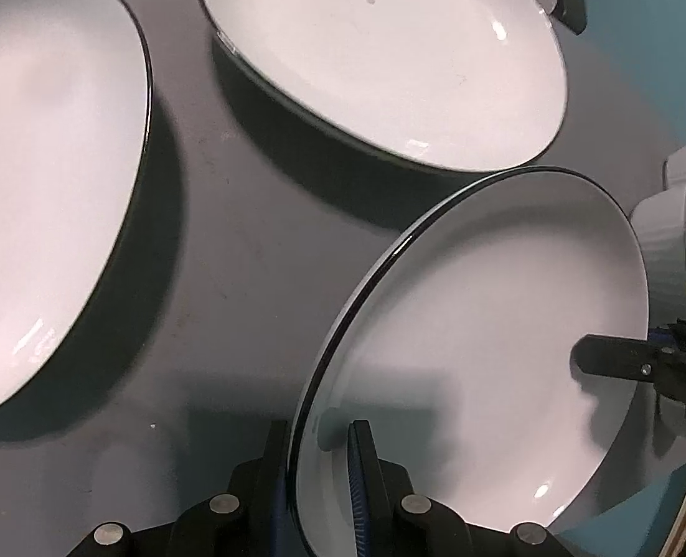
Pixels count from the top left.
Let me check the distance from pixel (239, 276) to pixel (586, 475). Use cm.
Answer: 18.4 cm
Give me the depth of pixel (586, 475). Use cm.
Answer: 14.1 cm
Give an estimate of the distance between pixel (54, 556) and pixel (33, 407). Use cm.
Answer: 7.4 cm
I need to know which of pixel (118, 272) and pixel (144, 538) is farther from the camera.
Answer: pixel (118, 272)
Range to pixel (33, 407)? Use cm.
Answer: 10.3 cm
